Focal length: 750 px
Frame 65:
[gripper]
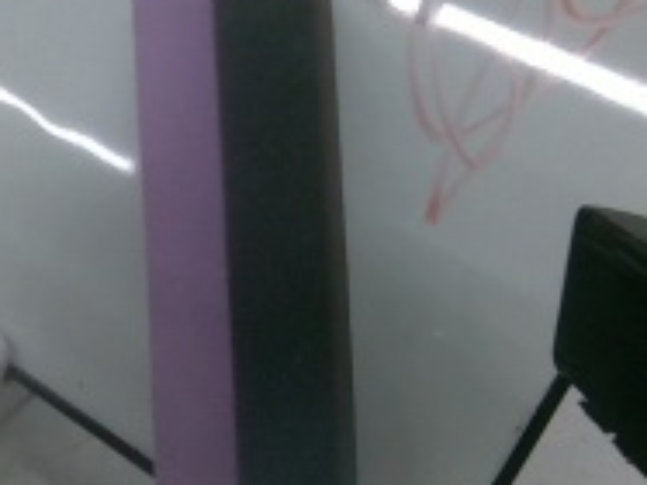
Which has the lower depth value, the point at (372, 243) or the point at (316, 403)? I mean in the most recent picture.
The point at (316, 403).

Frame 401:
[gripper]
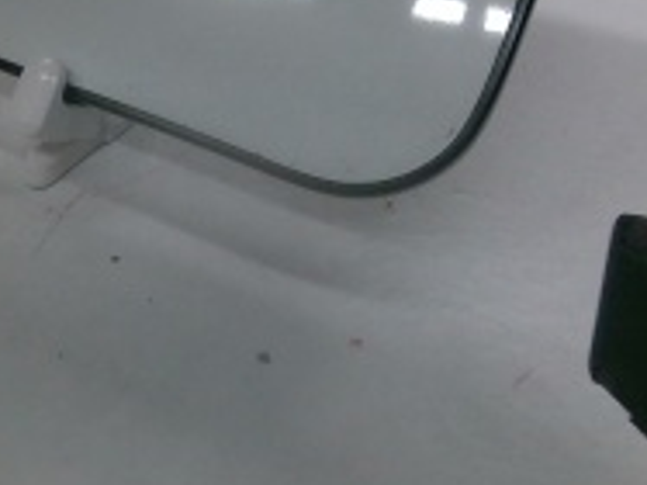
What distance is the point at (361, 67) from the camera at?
6.8 inches.

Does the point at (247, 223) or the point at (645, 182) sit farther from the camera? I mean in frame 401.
The point at (645, 182).

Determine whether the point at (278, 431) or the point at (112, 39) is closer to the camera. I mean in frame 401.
The point at (278, 431).

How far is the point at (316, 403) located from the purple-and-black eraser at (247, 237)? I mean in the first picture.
1.0 inches.

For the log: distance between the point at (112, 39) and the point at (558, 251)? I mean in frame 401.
5.1 inches.

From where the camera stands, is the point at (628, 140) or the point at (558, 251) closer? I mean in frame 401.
The point at (558, 251).

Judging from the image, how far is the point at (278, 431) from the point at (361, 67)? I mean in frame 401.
3.2 inches.

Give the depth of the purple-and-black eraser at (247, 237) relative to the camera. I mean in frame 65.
4.1 inches.

